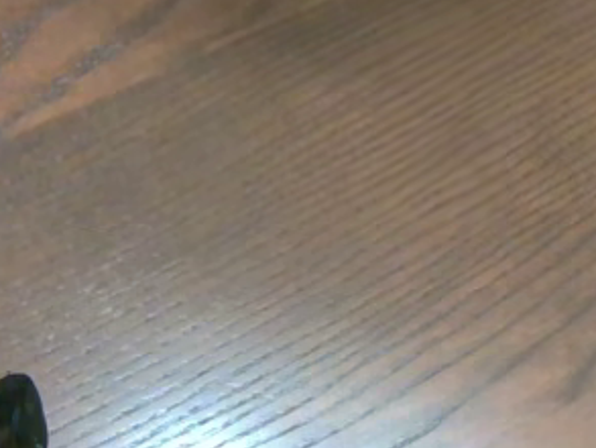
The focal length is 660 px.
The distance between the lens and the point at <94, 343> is 0.250 meters.
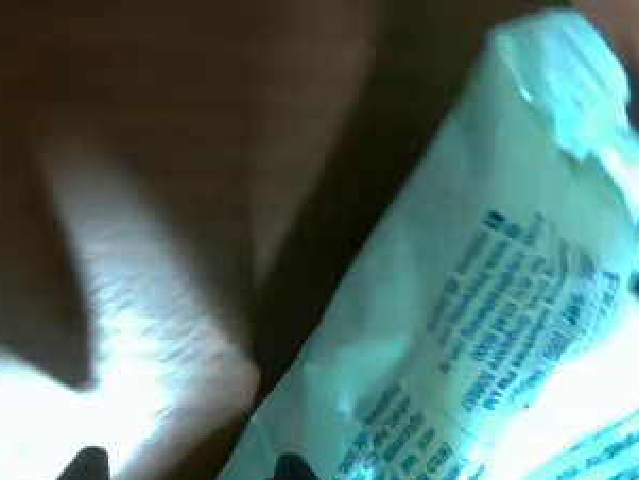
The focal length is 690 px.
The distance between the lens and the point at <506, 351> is 0.099 meters.
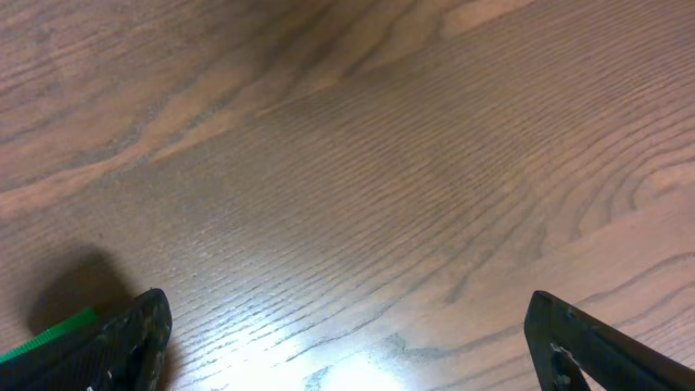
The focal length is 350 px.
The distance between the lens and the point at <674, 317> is 0.281 meters.
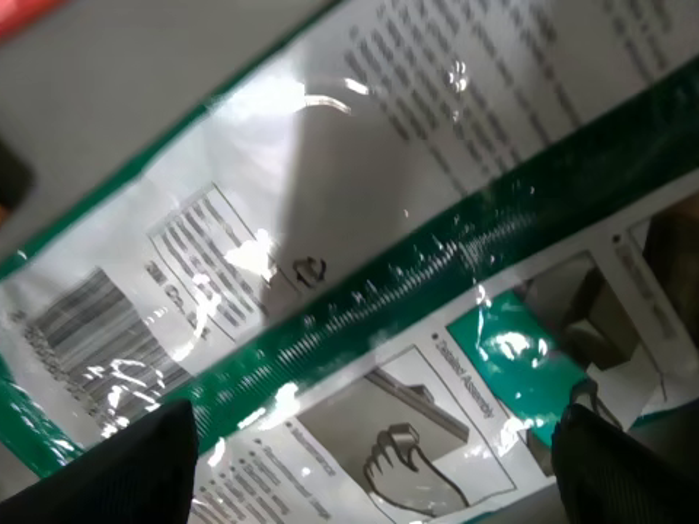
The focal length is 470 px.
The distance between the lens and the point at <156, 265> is 0.121 meters.
